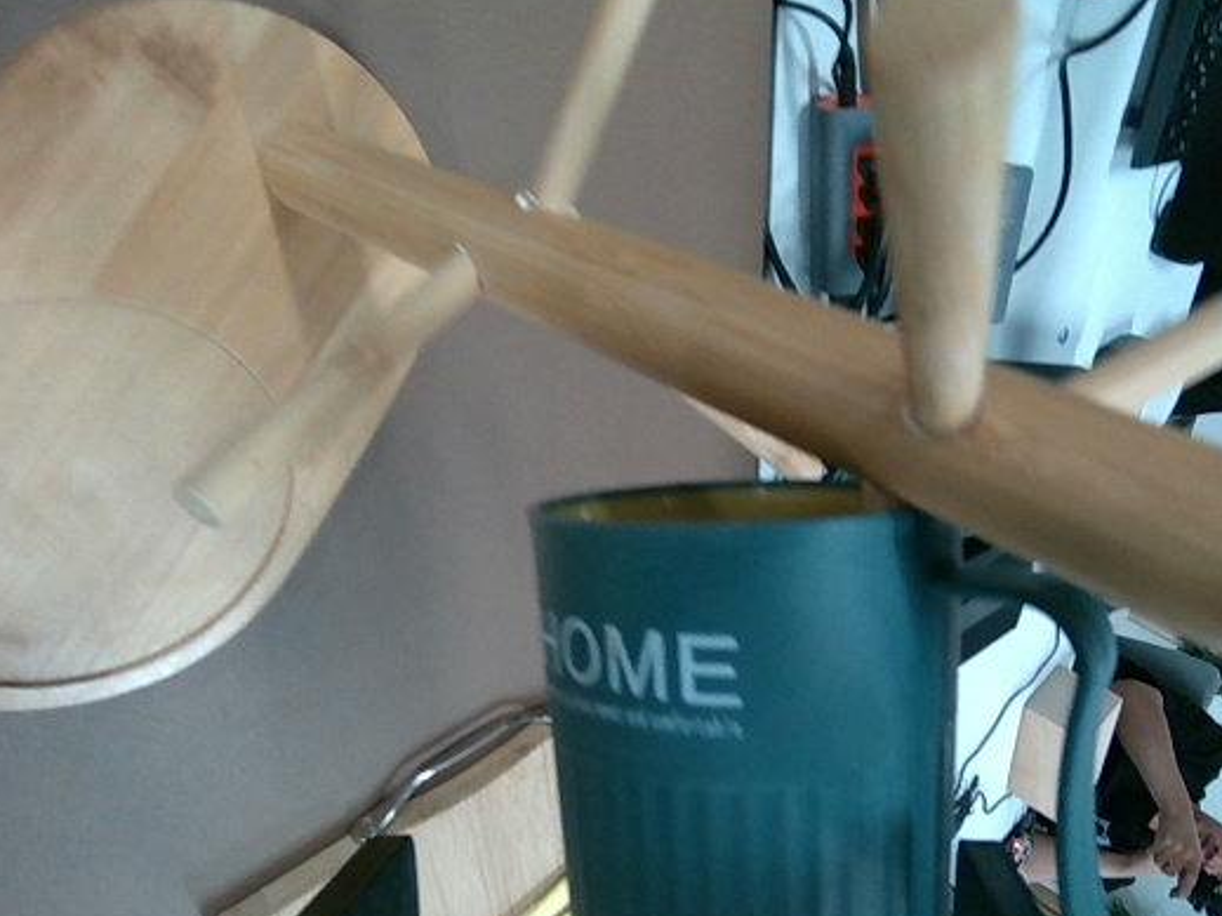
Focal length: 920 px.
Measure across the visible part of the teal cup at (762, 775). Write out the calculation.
Actual span ~ 7.1 cm
Endpoints: (561, 794), (952, 759)
Span in the image = sqrt((952 - 561)**2 + (794 - 759)**2) = 393 px
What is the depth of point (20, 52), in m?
0.220
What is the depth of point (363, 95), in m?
0.274
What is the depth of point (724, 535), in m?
0.136
